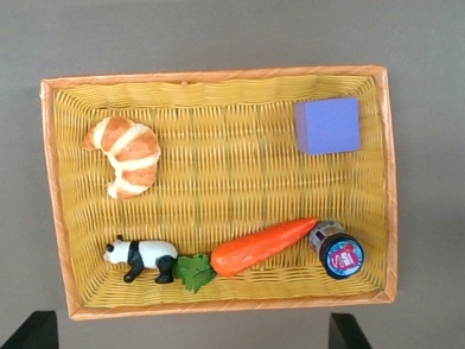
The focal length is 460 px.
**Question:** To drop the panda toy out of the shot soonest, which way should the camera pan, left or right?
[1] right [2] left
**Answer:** [1]

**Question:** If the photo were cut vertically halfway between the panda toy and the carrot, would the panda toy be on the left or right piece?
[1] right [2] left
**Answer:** [2]

